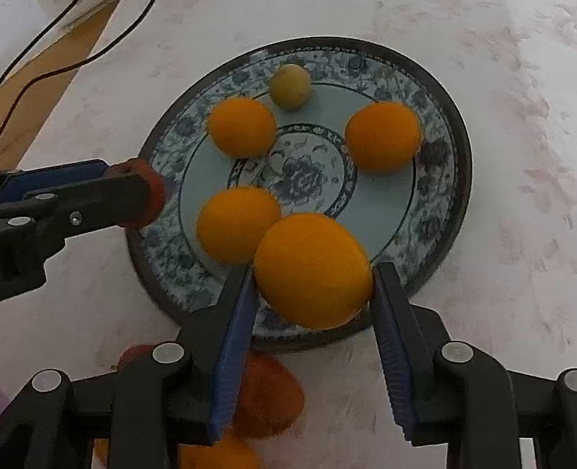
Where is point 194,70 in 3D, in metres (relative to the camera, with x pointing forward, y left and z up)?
(0.273, 0.069, 0.115)

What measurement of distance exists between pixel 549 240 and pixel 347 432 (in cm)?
12.0

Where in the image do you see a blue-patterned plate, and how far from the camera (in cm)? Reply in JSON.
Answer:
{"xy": [448, 202], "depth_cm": 16.7}

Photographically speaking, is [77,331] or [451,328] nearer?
[451,328]

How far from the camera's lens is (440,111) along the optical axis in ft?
0.60

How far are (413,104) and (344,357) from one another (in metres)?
0.13

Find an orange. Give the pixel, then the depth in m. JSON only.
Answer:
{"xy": [312, 269], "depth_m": 0.109}

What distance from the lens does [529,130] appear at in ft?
0.59

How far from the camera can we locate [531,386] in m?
0.07

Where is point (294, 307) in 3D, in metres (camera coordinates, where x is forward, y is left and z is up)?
(0.113, -0.002, -0.020)

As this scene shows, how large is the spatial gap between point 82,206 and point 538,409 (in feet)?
0.47

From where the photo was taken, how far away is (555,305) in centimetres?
14.7

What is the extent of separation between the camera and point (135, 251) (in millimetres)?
199

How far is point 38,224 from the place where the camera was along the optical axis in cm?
10.9

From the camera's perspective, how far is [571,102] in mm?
178

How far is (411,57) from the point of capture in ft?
0.73

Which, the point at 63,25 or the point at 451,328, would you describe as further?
the point at 63,25

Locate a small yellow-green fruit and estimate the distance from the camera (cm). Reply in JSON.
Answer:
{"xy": [289, 86], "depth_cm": 20.9}

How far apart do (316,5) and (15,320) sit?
0.31 m
